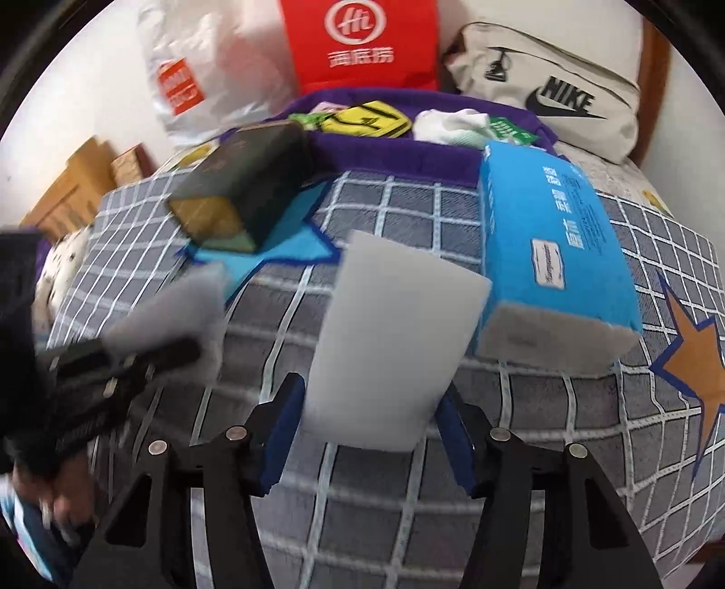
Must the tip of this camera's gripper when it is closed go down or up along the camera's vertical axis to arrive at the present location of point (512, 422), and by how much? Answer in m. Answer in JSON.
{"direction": "down", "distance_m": 0.023}

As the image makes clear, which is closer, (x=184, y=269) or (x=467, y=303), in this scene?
(x=467, y=303)

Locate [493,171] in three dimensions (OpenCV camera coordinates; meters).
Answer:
(0.080, -0.088, 0.150)

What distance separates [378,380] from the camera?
0.291 ft

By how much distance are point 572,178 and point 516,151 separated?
0.046 metres

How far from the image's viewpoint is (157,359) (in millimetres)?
123

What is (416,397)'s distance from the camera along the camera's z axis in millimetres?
97

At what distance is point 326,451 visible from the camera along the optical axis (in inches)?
4.97

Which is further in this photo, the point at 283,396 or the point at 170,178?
the point at 170,178

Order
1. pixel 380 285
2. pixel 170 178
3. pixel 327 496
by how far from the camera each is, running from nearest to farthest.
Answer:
1. pixel 380 285
2. pixel 327 496
3. pixel 170 178

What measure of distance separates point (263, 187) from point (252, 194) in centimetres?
1.3

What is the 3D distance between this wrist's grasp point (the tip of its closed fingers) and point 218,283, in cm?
11.1

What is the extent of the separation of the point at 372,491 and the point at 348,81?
498 millimetres

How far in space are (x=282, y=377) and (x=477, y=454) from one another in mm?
110

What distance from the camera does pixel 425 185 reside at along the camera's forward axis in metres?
0.228

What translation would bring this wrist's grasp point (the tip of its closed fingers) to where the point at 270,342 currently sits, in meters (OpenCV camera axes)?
(-0.059, -0.016, 0.029)

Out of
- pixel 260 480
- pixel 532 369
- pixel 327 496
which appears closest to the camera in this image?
pixel 260 480

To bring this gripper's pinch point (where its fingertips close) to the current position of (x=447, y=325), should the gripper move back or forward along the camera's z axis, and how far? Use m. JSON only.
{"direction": "back", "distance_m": 0.042}

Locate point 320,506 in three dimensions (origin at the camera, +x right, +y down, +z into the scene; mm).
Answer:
(-24, 98, 112)

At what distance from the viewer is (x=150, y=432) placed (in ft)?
0.422

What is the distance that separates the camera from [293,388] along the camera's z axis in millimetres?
102

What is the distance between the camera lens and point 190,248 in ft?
0.700

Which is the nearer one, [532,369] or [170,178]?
[532,369]

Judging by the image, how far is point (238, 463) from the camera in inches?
2.48

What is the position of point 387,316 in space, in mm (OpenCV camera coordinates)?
(5, 2, 81)

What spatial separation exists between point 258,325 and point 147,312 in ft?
0.238

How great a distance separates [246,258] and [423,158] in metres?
0.169
